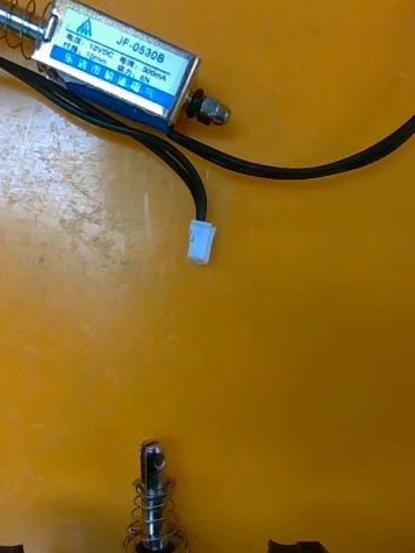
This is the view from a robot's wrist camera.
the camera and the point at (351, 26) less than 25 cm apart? yes
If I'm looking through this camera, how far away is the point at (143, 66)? 10.2 cm
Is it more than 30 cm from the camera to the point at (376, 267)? no
